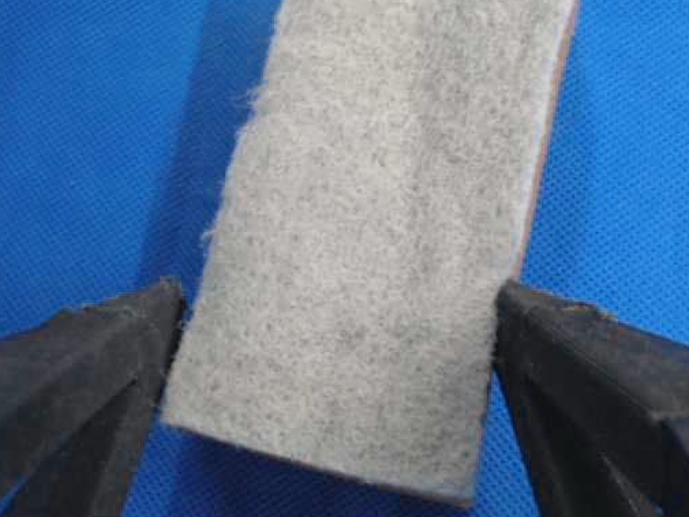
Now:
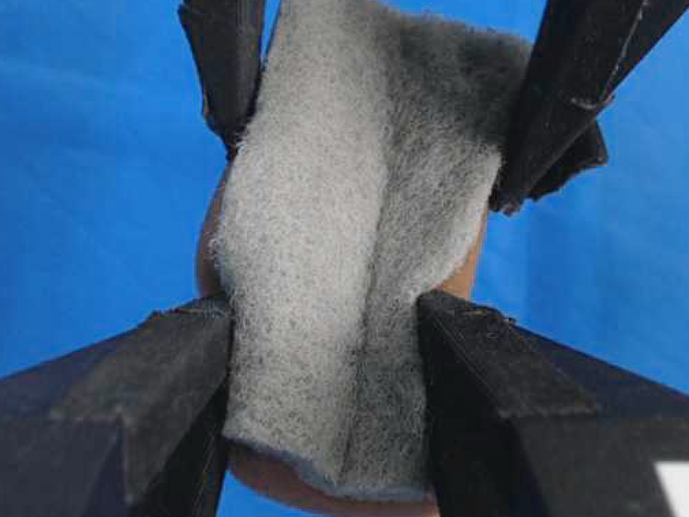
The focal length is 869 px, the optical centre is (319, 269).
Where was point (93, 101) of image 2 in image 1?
out of view
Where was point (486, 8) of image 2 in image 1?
out of view
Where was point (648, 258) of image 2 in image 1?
out of view
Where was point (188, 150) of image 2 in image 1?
out of view
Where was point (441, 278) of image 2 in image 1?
moved
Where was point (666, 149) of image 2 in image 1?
out of view
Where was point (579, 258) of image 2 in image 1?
out of view
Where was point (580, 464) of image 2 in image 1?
on the gripper
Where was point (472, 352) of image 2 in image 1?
on the gripper
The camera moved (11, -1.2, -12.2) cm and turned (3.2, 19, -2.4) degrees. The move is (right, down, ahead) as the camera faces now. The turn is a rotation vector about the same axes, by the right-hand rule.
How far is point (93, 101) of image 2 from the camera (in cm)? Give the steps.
In image 1: out of view, so can't triangulate
Depth by eye ≈ 33.4 cm
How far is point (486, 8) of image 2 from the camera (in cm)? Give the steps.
In image 1: out of view, so can't triangulate
Depth by eye ≈ 37.6 cm
